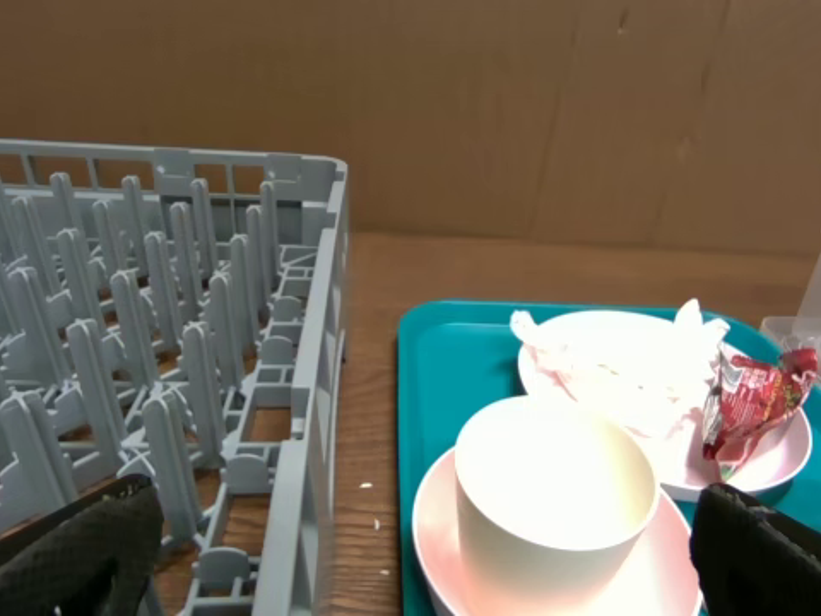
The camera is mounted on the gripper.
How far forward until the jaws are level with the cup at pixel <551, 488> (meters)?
0.092 m.
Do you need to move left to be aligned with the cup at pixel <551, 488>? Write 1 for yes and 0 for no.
0
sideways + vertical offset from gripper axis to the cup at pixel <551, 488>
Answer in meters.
0.048 m right / 0.085 m down.
